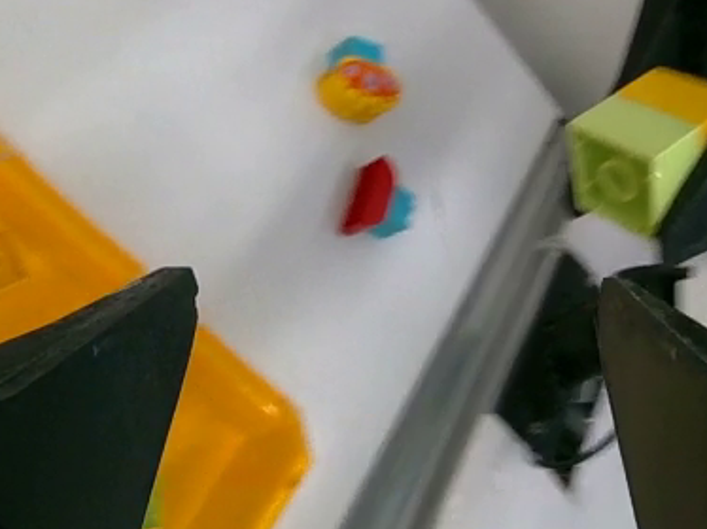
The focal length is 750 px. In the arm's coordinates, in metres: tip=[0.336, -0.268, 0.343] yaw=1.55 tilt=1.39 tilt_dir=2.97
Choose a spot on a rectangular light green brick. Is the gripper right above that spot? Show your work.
Rectangular light green brick: pixel (634, 153)
Spot straight below the gripper: (11, 455)
Gap right in the image: about 0.071 m
Gap up in the image: about 0.051 m
Image right, in the arm's axes = (cos(yaw), sin(yaw)) = (cos(1.55), sin(1.55)) = (0.021, 1.000)
Image up, in the arm's axes = (-sin(yaw), cos(yaw)) = (-1.000, 0.021)
Move = gap right * image right + gap up * image up = 0.071 * (0.021, 1.000) + 0.051 * (-1.000, 0.021) = (-0.050, 0.072) m
Target = tip + move = (0.336, -0.268) + (-0.050, 0.072) = (0.286, -0.196) m
Length of the move = sqrt((-0.050)^2 + 0.072^2) = 0.088 m
Lined up (within 0.02 m)? 0.088 >= 0.02, so no
